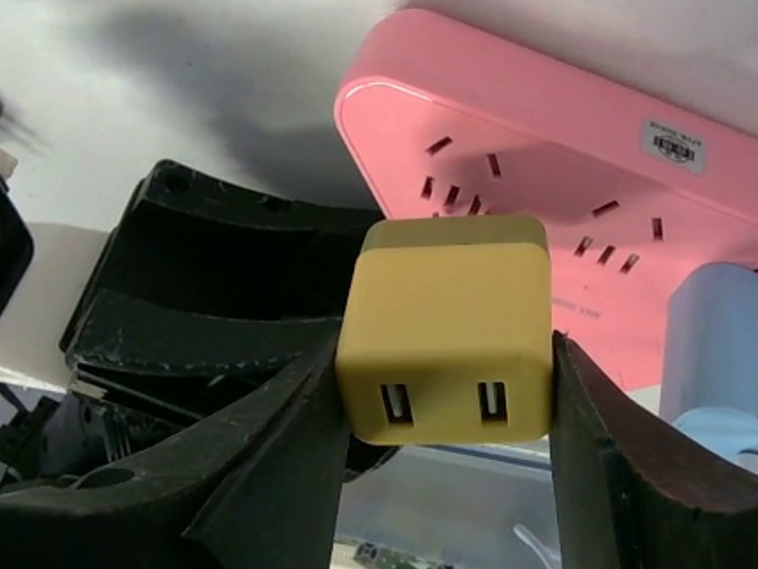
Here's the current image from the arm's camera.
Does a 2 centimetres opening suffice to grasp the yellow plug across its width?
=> nope
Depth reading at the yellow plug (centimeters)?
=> 13.0
